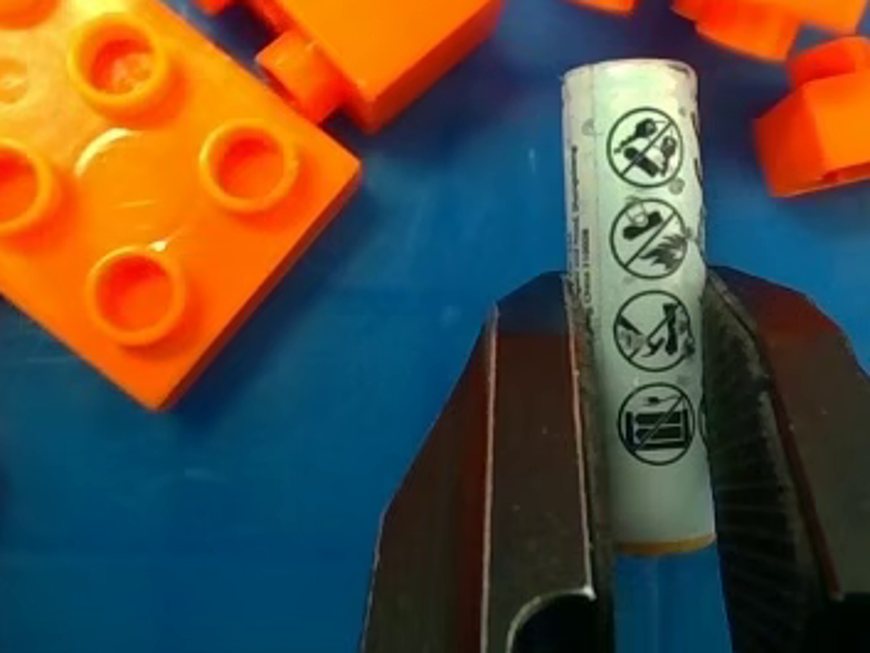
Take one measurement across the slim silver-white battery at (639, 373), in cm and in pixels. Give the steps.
Physical size: about 4.9 cm
Endpoints: (630, 60), (645, 550)
Size in the image = sqrt((645 - 630)^2 + (550 - 60)^2) = 490 px
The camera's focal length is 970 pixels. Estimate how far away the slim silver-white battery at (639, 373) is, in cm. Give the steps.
Depth = focal length * physical size / size in the image = 970 * 4.9 / 490 = 9.7 cm
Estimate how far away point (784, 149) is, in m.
0.114
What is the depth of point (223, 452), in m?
0.099
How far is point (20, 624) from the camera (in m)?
0.095
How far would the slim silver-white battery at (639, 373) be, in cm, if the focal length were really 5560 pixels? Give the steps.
Depth = focal length * physical size / size in the image = 5560 * 4.9 / 490 = 55.6 cm
